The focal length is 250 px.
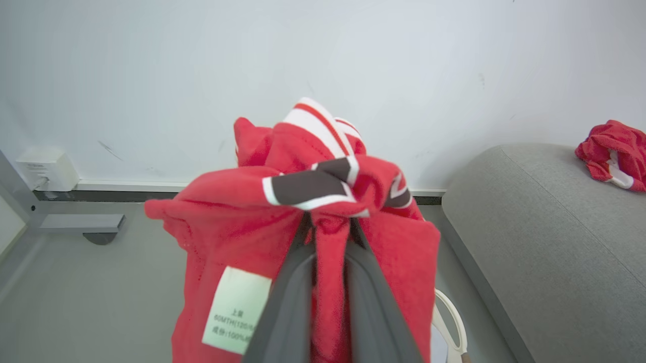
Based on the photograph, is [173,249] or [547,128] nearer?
[173,249]

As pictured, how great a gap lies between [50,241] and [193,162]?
15.03 inches

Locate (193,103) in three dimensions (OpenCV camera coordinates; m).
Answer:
(-0.290, -0.199, 0.543)

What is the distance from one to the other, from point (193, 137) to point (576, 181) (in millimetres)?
836

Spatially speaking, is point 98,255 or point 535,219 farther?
point 98,255

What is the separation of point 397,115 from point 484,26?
0.257 m

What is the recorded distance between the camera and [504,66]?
23.15 inches

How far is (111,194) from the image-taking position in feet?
2.158

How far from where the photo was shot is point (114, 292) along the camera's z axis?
50.8 cm

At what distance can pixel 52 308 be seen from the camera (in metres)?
0.463

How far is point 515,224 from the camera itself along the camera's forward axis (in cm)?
49.6

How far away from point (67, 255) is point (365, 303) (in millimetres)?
783

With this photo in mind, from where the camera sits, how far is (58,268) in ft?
1.706

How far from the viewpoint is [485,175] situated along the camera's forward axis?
581mm

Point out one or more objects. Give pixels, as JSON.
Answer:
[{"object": "white label", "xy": [234, 310]}, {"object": "red jersey", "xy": [323, 201]}]

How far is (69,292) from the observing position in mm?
491

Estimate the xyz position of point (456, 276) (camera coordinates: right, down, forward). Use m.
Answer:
(0.371, 0.234, 0.676)

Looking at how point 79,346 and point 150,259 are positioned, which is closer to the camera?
point 79,346
